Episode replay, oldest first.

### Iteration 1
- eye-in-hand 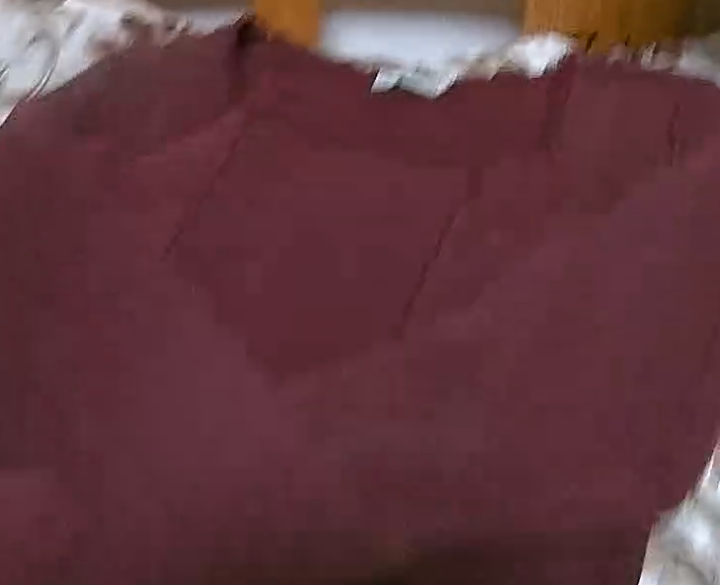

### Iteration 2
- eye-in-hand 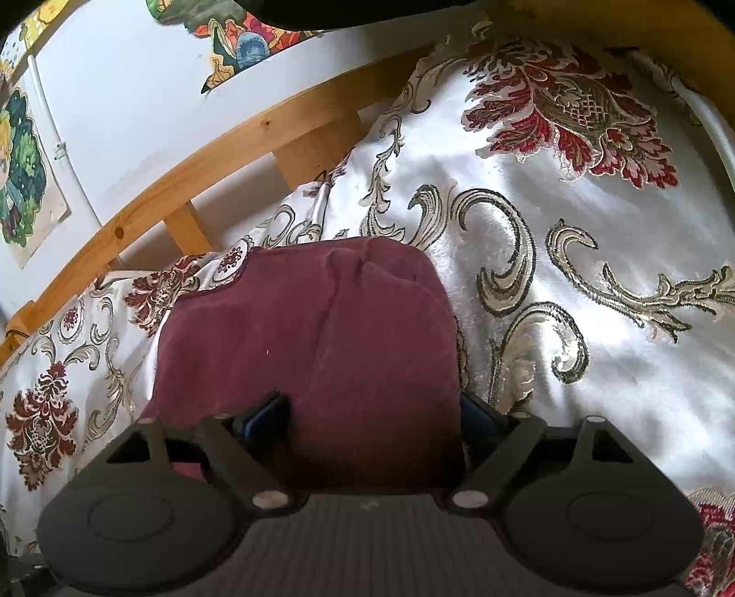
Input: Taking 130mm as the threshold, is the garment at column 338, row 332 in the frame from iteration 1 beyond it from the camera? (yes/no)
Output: Yes
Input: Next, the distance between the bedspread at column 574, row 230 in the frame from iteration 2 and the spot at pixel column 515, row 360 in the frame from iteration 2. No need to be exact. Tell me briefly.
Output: Roughly 68mm.
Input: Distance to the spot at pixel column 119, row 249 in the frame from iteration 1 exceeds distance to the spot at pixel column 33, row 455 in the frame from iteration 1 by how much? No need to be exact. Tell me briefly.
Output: 76mm.
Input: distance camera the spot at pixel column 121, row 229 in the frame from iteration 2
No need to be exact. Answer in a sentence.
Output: It's about 400mm away.
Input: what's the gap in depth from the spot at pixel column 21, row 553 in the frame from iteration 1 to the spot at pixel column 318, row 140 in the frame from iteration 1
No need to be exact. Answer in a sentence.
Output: It's 160mm deeper.
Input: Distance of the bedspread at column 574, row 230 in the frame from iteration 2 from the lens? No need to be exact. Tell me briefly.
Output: Close to 132mm.
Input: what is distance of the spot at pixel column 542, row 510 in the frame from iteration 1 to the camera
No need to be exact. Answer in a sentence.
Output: The spot at pixel column 542, row 510 in the frame from iteration 1 sits about 228mm away.
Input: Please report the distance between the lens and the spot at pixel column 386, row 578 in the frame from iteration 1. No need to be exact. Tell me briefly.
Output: Estimated at 212mm.
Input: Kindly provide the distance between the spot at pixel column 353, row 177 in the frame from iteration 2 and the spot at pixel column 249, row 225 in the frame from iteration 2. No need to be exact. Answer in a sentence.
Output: They're about 232mm apart.
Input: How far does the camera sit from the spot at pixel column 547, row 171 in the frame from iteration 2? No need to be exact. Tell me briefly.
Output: Depth: 150mm.
